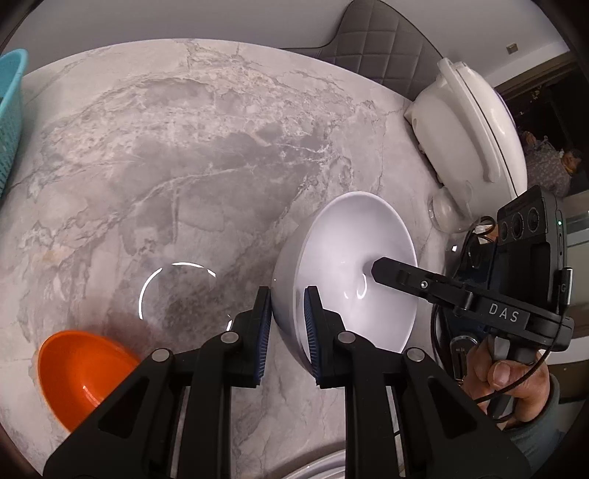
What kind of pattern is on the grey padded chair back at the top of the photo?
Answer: It has a quilted diamond pattern.
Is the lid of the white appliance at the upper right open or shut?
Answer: The lid of the white appliance is shut.
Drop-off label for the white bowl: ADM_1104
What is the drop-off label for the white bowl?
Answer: The drop-off label for the white bowl is ADM_1104.
Which is at a greater distance from the camera, pixel (239, 49) or the marble table at (184, 147)?
Answer: Pixel (239, 49).
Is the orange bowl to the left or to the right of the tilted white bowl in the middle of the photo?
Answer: Left
